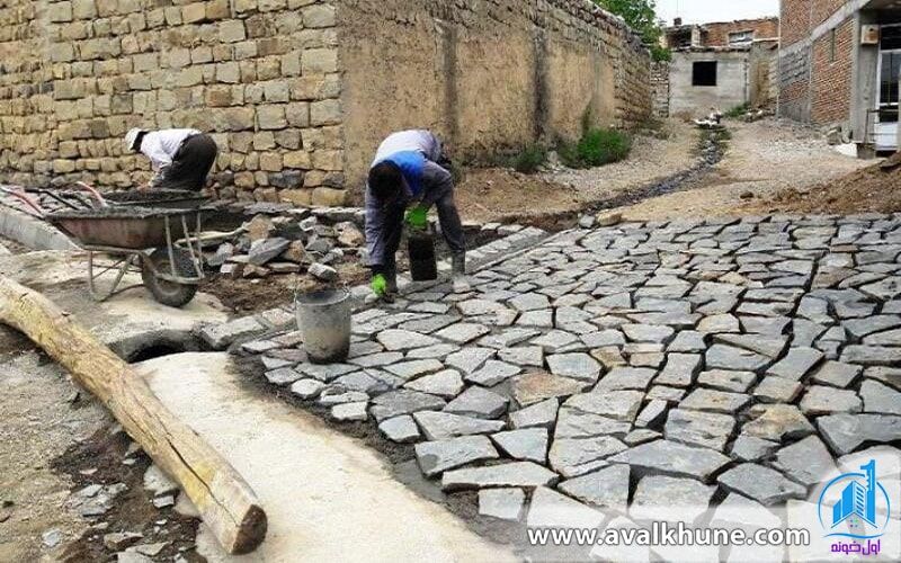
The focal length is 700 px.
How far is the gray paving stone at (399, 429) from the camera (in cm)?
316.6
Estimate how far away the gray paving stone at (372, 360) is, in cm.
403.9
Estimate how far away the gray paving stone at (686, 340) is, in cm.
386.7
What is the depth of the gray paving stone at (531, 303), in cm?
496.5
